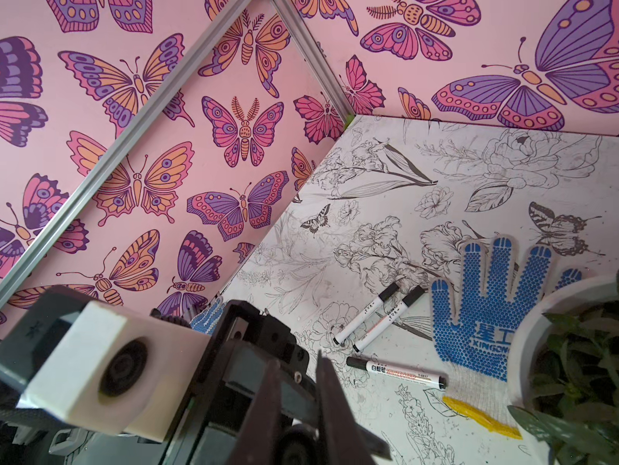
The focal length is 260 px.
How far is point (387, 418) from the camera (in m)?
0.35
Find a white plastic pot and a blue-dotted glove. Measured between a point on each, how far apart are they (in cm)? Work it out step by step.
White plastic pot: pixel (594, 291), depth ≈ 19.0 cm
Blue-dotted glove: pixel (475, 331), depth ≈ 33.4 cm
Difference across the image ≈ 8.2 cm
Depth difference = 33.4 - 19.0 = 14.4 cm
Distance = sqrt(difference across the image^2 + depth difference^2) = sqrt(8.2^2 + 14.4^2) = 16.6 cm
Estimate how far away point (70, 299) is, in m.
0.09
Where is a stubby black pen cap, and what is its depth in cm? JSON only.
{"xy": [392, 288], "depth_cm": 42.5}
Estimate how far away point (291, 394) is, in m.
0.12
